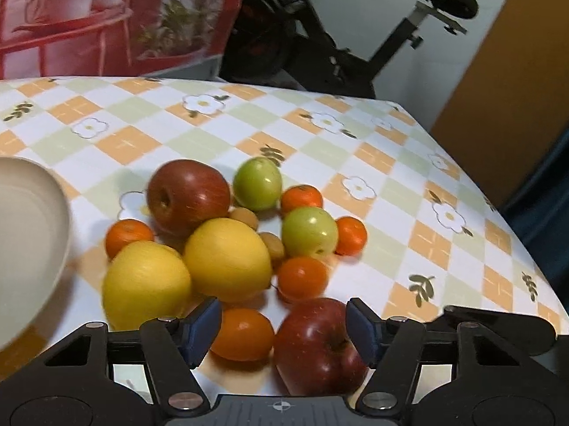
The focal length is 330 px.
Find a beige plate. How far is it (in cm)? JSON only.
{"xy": [3, 219], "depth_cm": 20.7}
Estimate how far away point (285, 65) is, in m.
1.313
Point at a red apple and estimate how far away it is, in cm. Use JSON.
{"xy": [187, 193], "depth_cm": 22.9}
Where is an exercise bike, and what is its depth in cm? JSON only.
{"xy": [265, 42], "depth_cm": 123.8}
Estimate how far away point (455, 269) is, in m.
0.339
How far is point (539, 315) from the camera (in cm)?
33.1
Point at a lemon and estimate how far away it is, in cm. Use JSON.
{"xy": [148, 281], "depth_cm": 17.4}
